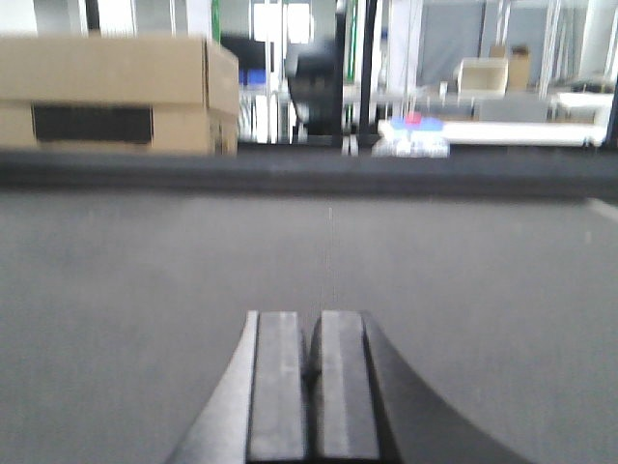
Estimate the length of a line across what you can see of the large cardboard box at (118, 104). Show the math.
True size ≈ 19.9 cm
Opposite edges: (117, 147), (120, 38)
Apparent size = √((120 - 117)² + (147 - 38)²) = 109 px
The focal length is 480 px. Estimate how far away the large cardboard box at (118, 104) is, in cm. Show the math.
Depth = focal length · true size / apparent size = 480 · 19.9 / 109 = 87.6 cm
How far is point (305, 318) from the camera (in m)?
0.47
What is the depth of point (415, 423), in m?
0.08
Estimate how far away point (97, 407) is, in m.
0.34
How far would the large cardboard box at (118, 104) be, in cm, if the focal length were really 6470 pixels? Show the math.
Depth = focal length · true size / apparent size = 6470 · 19.9 / 109 = 1181.2 cm
